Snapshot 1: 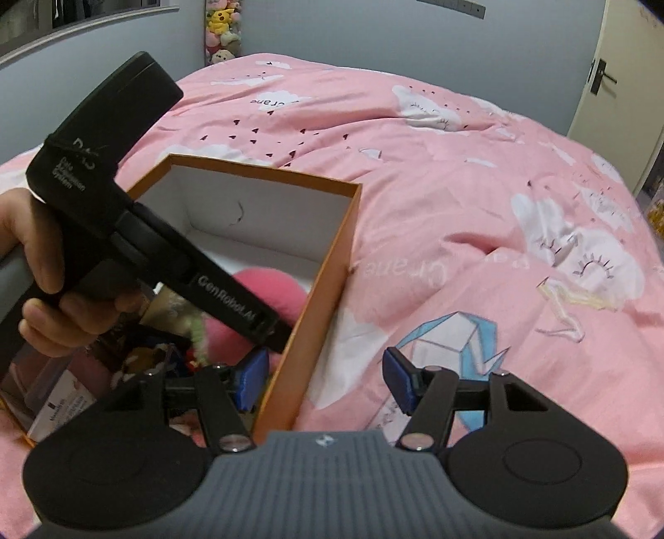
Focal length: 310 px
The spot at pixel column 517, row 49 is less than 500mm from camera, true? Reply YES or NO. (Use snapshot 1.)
NO
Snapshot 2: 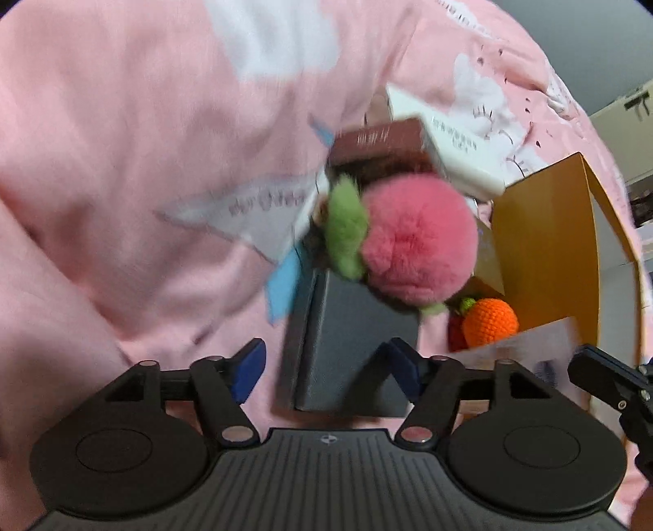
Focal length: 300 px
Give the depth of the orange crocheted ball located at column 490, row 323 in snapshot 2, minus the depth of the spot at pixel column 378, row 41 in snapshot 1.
-1342mm
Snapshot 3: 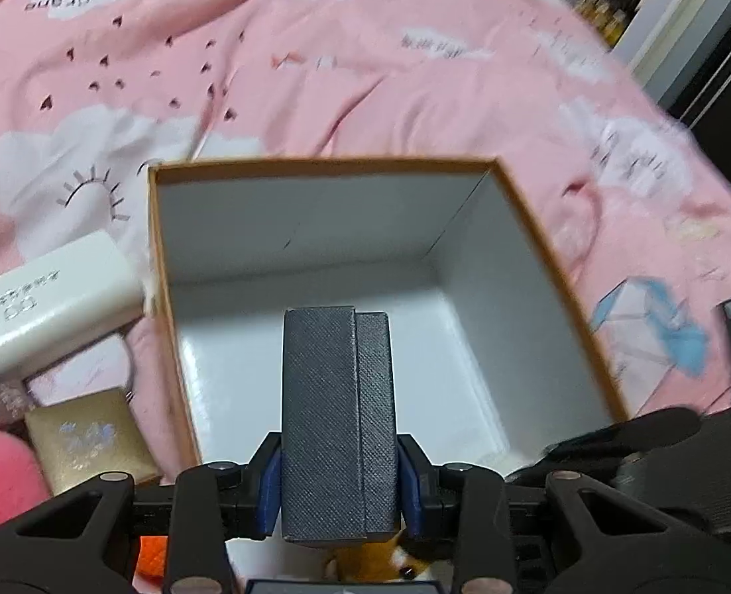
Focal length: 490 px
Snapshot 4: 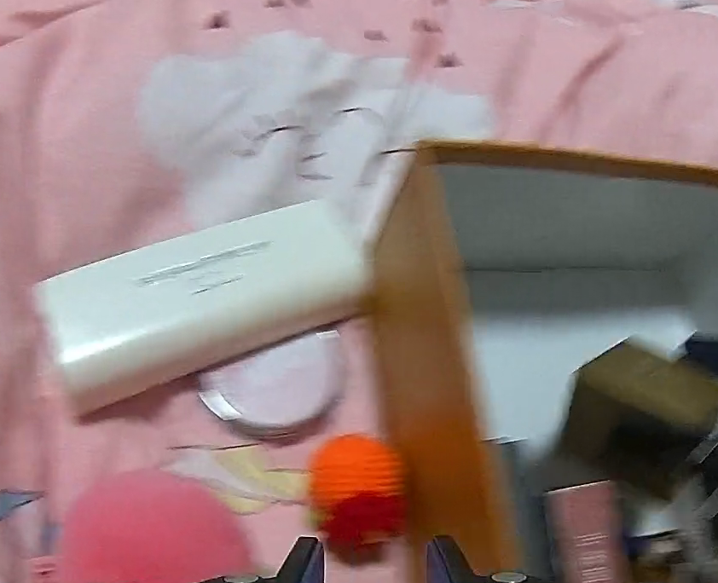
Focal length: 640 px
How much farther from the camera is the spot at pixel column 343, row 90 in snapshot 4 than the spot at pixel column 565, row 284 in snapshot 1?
192mm
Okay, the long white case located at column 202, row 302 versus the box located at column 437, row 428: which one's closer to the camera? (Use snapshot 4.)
the box
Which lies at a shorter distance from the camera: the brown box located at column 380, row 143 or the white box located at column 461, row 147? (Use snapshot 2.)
the brown box
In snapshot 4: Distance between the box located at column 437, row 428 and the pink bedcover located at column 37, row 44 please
about 292mm
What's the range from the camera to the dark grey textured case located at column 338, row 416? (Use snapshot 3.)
about 135mm
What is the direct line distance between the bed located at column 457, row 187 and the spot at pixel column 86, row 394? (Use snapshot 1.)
about 422mm
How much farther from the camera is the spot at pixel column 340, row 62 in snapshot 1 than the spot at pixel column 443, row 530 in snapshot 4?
1478mm
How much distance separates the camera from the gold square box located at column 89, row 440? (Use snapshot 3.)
about 212mm
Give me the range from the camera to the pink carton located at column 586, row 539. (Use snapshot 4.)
about 218mm
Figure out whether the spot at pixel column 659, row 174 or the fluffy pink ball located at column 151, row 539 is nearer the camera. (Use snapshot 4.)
the fluffy pink ball located at column 151, row 539
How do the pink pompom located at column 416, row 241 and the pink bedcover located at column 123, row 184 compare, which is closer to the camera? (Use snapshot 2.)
the pink bedcover
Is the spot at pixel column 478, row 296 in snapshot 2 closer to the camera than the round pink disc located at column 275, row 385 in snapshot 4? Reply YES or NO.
YES
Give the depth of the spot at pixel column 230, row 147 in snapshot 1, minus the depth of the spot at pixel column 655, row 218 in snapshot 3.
95mm
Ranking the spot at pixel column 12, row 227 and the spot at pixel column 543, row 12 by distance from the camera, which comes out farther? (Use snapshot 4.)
the spot at pixel column 543, row 12
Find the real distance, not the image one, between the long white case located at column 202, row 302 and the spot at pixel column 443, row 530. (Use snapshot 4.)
about 148mm
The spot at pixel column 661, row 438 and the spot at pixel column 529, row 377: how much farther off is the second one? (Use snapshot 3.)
about 115mm
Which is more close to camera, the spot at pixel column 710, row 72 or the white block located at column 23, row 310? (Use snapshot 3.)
the white block located at column 23, row 310
